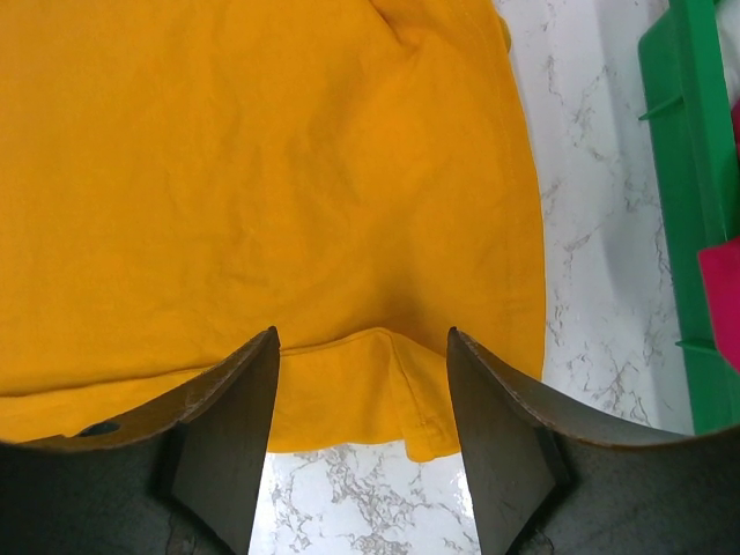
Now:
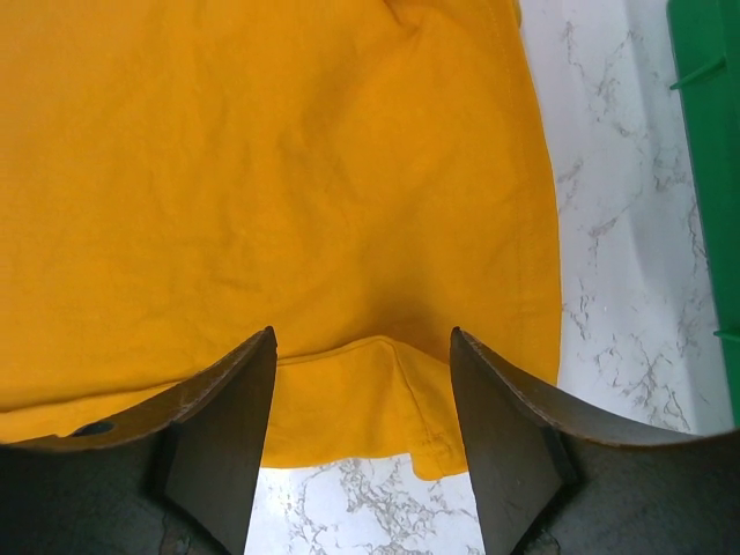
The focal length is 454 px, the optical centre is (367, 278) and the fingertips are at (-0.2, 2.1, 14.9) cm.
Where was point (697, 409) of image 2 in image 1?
[661, 415]
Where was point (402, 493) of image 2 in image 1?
[384, 485]
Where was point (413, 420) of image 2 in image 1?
[407, 405]
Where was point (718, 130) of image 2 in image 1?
[680, 158]
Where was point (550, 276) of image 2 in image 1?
[536, 276]
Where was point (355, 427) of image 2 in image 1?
[353, 413]
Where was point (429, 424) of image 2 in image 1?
[422, 409]
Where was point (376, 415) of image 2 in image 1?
[373, 402]
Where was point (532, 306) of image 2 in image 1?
[519, 304]
